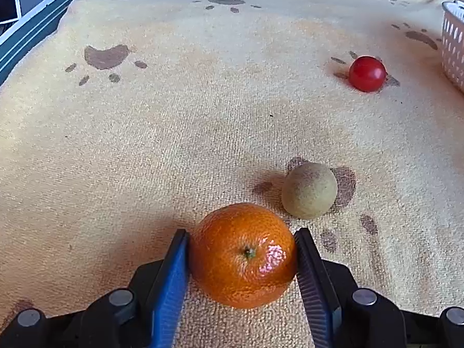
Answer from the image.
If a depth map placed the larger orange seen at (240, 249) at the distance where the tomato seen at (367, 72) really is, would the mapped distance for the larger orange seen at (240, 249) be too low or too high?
Too high

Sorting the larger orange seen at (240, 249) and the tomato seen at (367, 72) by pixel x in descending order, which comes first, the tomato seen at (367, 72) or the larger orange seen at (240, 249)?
The tomato

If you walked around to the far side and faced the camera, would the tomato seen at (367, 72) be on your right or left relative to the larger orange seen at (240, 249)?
Left

